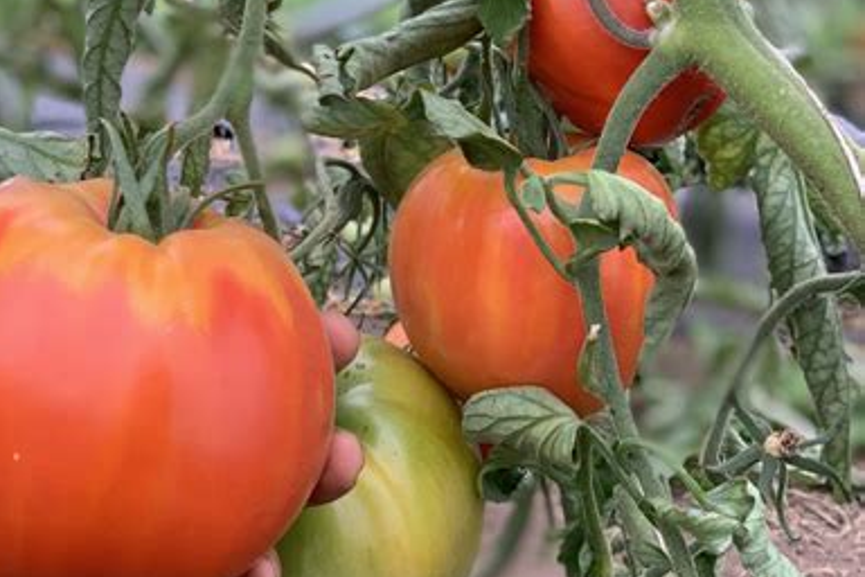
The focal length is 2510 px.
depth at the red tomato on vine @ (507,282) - 68.0 cm
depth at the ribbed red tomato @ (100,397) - 59.2 cm
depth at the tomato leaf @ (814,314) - 76.1 cm
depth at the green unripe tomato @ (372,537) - 71.2 cm
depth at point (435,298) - 69.8 cm
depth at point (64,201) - 62.2 cm
